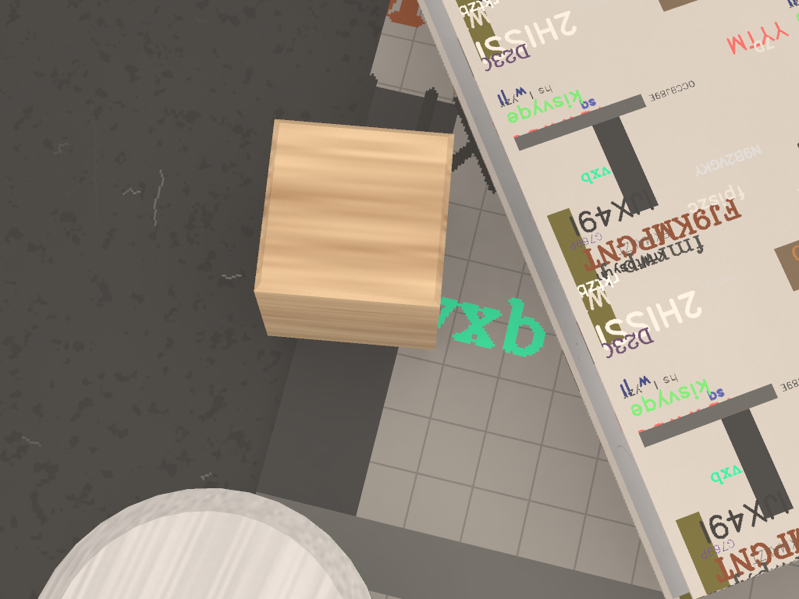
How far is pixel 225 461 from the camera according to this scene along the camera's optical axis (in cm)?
35.5

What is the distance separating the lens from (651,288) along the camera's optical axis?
1.103ft

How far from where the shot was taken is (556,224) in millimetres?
340

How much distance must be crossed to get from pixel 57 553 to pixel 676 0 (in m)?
0.20

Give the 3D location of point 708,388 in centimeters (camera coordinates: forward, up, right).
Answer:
(33.0, -2.0, 6.9)

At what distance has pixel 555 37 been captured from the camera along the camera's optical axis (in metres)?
0.35

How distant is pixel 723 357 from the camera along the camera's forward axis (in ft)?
1.09

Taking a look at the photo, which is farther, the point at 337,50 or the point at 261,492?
the point at 337,50

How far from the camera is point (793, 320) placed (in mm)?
334

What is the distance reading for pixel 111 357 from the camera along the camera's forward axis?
361 mm

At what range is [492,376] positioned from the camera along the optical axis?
359 millimetres

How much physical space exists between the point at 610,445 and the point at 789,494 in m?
0.05

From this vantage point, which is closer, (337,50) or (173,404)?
(173,404)

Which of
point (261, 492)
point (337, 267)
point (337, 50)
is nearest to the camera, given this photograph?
point (337, 267)

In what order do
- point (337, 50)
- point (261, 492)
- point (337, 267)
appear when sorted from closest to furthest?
point (337, 267) → point (261, 492) → point (337, 50)

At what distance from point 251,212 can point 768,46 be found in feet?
0.43

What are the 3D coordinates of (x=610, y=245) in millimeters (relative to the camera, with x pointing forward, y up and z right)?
(339, 12, 48)

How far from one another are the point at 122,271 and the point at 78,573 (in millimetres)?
163

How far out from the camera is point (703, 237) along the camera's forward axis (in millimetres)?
340

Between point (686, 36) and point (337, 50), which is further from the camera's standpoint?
point (337, 50)

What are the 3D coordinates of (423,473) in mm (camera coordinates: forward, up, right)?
(353, -42, 6)

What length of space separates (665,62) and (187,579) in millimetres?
193
